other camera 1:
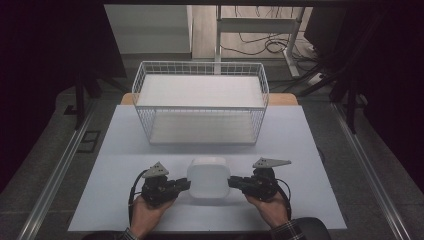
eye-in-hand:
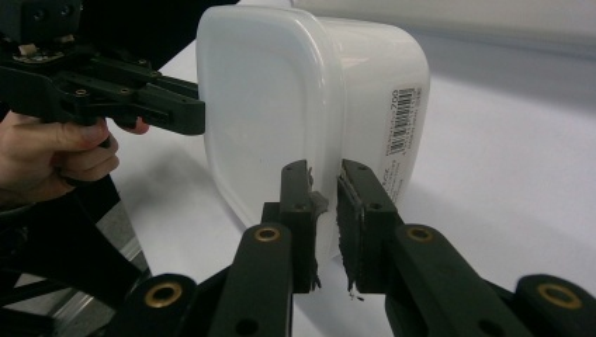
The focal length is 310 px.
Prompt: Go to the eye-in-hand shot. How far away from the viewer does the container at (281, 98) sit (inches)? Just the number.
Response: 4.7

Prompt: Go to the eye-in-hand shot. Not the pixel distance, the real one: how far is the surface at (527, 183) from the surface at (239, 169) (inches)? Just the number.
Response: 6.3

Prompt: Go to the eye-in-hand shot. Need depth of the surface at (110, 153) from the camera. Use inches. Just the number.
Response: 9.4

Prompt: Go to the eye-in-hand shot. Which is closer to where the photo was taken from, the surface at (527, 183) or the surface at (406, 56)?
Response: surface at (406, 56)

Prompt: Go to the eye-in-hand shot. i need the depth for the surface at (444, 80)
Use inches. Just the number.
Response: 8.8

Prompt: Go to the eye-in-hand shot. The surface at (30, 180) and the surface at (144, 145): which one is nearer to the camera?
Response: surface at (30, 180)

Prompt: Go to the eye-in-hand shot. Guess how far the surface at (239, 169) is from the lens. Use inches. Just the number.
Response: 7.2

